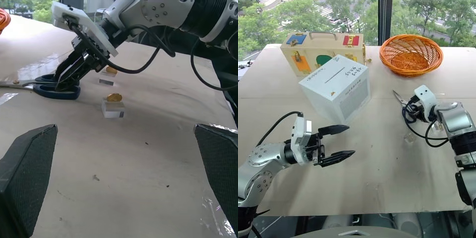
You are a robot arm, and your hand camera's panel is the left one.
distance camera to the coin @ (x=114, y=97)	28.6 centimetres
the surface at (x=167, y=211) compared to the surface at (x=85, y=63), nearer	the surface at (x=167, y=211)
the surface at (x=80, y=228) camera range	15.0 centimetres
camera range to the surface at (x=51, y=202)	16.3 centimetres
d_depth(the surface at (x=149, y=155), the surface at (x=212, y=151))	14.6 centimetres
